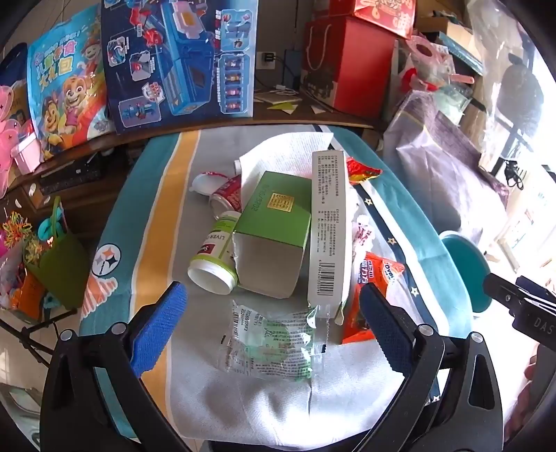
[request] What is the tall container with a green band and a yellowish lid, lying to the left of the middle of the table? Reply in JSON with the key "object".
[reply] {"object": "cylindrical can"}
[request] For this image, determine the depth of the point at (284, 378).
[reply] 17.0 cm from the camera.
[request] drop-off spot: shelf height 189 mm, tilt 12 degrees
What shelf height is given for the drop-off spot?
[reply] The shelf height given for the drop-off spot is 189 mm.
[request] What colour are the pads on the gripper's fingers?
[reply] Blue
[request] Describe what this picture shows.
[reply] A gripper with blue-padded fingers reaches towards a cluttered table holding boxes, cans and snack packets, with more boxes and bags piled around it.
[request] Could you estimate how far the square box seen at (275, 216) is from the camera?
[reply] Close to 18.6 cm.
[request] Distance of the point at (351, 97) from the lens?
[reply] About 58.0 cm.
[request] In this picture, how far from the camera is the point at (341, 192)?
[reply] 18.4 cm or so.
